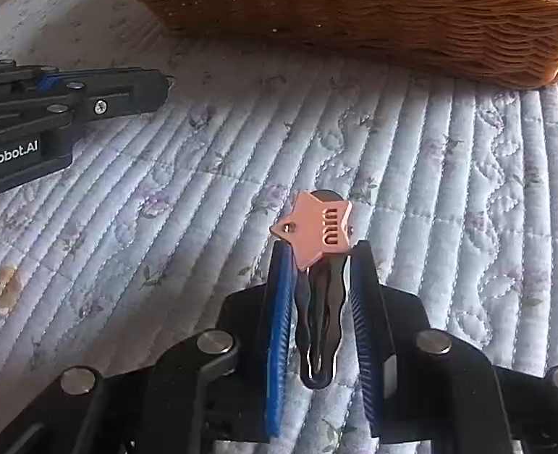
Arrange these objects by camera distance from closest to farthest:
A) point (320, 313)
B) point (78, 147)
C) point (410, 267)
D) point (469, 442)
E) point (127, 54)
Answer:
point (469, 442), point (320, 313), point (410, 267), point (78, 147), point (127, 54)

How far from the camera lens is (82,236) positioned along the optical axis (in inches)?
6.79

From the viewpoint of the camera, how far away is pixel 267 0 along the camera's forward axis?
18.5 centimetres

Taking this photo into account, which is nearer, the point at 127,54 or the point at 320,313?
the point at 320,313

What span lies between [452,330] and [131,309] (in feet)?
0.347

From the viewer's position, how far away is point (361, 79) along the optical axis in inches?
7.91

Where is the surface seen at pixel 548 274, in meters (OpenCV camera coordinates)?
(0.088, 0.019, 0.128)

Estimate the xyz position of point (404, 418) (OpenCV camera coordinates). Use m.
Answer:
(0.022, 0.037, 0.077)

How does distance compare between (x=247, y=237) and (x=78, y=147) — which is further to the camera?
(x=78, y=147)

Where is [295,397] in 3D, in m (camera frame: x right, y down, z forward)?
(0.004, 0.050, 0.124)

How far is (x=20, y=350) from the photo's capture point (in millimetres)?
144

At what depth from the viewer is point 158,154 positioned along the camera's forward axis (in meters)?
0.194

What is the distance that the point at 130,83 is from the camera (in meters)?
0.168

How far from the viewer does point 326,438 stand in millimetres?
115

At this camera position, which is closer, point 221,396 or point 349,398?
point 221,396

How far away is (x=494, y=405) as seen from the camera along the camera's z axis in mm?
65

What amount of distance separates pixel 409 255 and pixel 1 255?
17.0 centimetres

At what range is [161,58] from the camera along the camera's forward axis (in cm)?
24.5

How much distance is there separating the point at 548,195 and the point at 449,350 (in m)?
0.100

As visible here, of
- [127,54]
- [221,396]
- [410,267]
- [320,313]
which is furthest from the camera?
[127,54]

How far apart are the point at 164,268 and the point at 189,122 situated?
0.255 ft

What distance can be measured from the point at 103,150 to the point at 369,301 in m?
0.157

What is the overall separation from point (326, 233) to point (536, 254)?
2.94 inches
